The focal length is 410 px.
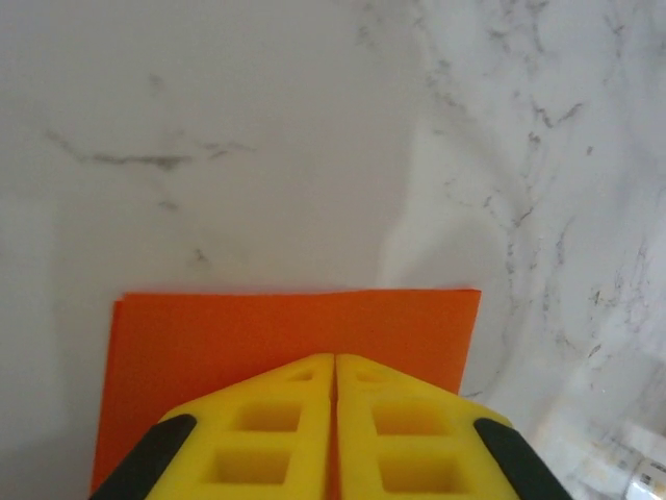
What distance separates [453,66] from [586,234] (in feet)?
0.365

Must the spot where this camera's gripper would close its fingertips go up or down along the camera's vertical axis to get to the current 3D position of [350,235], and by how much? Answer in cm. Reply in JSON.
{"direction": "up", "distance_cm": 3.2}

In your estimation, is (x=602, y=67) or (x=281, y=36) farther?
(x=602, y=67)

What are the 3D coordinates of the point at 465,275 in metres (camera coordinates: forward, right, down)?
(0.116, 0.038, 0.008)

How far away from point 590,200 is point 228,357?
0.482 ft

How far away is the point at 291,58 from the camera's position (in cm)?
6.5

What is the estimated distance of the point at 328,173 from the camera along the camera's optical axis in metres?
0.076

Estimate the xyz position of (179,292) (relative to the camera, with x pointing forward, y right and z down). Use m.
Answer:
(0.066, -0.025, 0.007)

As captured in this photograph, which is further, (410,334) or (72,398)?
(410,334)

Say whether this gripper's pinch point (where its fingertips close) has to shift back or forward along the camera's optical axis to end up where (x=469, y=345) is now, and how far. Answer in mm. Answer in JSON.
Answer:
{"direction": "forward", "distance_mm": 32}

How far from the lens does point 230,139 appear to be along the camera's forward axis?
6.3cm

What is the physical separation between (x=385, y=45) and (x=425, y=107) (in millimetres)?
17

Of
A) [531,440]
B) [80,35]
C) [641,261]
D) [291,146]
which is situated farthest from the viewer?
[641,261]

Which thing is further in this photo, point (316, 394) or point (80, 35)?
point (316, 394)

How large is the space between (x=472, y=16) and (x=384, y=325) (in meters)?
0.072

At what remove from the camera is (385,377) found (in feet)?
0.255

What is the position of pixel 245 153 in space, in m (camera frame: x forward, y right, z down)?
(0.065, -0.014, -0.015)

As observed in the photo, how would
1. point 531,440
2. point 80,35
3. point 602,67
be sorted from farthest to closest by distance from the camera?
1. point 531,440
2. point 602,67
3. point 80,35

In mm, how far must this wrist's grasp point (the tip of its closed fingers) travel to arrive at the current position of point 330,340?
11

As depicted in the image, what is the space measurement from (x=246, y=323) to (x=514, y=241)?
9.1cm

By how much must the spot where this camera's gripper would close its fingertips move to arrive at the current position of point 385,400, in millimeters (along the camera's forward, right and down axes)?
(-25, 8, -4)

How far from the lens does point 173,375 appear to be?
2.76 inches

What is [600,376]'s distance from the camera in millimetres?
242

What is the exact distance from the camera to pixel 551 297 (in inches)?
6.25

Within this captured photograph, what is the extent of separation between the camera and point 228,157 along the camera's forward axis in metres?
0.064

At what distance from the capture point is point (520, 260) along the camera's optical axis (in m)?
0.134
